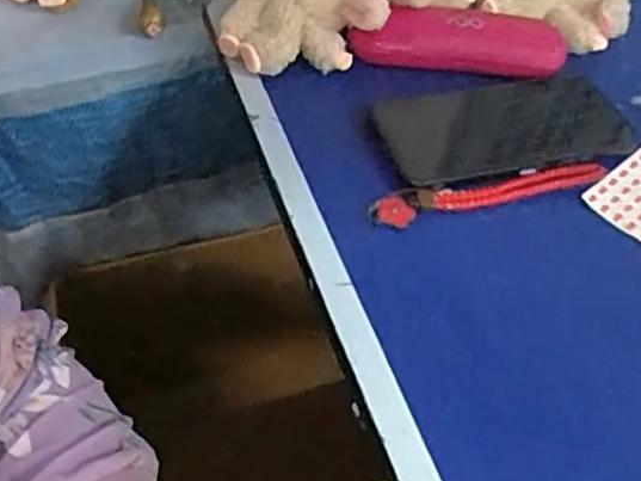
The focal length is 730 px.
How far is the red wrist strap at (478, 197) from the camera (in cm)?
45.6
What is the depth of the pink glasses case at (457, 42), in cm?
53.6
